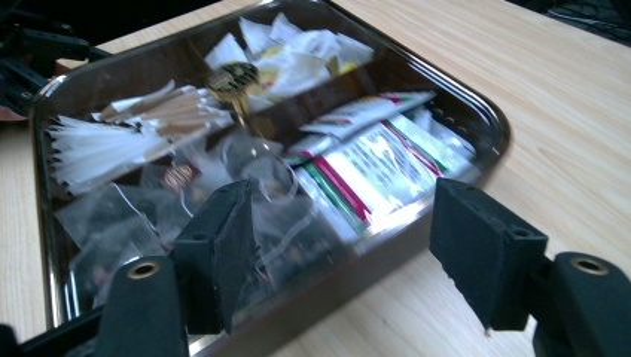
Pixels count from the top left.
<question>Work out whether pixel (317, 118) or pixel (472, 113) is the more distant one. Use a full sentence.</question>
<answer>From the camera's viewpoint, the farther of pixel (317, 118) and pixel (472, 113) is pixel (317, 118).</answer>
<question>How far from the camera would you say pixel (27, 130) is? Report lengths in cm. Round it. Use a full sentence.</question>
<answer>The z-distance from the camera to pixel (27, 130) is 31 centimeters.</answer>
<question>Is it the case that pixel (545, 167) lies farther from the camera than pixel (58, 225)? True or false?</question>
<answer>true</answer>
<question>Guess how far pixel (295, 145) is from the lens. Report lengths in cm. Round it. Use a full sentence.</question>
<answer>Pixel (295, 145) has a depth from the camera of 23 centimeters.</answer>
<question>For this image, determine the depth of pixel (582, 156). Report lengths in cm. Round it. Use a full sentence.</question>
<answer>The camera sees pixel (582, 156) at a depth of 24 centimeters.</answer>
